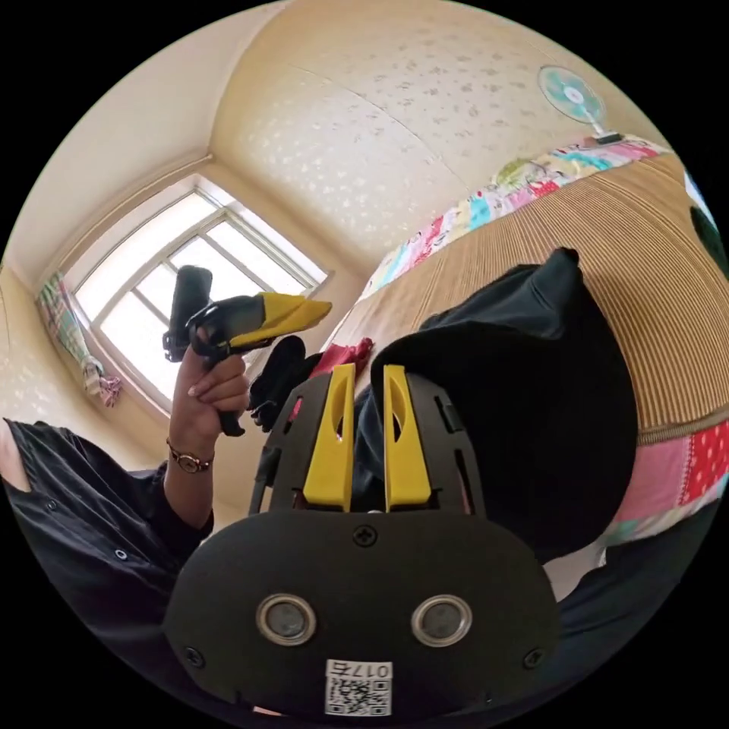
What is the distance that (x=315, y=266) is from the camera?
1.88 m

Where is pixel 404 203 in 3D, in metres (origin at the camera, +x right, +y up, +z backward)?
(0.310, 1.300, -1.324)

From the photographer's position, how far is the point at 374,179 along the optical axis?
1.24m

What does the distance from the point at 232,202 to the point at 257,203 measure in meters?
0.28

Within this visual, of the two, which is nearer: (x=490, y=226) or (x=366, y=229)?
(x=490, y=226)

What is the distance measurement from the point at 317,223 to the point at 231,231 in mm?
932

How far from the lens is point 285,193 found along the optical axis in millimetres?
1576

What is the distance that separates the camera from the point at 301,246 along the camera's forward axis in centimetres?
181.4

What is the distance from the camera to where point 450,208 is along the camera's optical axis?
1198mm

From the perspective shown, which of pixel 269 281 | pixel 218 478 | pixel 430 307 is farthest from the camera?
pixel 269 281

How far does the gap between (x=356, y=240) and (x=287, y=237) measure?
2.216 feet

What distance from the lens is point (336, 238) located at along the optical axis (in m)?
1.87

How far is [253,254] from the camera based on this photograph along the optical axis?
1.80 m

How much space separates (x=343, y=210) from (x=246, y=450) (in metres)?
2.20

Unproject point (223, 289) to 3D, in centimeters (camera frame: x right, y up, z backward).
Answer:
(-126.6, 73.8, -159.0)

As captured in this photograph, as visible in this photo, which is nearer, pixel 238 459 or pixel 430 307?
pixel 430 307

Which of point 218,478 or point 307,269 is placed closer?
point 218,478

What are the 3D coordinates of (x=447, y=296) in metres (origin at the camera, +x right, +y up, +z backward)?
(0.228, 0.206, -0.536)

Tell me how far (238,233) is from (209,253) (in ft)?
1.29

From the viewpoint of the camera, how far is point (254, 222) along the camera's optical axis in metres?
1.69

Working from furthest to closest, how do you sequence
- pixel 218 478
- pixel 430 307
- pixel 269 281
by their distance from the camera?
pixel 269 281 > pixel 218 478 > pixel 430 307

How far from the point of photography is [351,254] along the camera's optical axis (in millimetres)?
1961

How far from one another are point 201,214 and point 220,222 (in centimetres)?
27.2
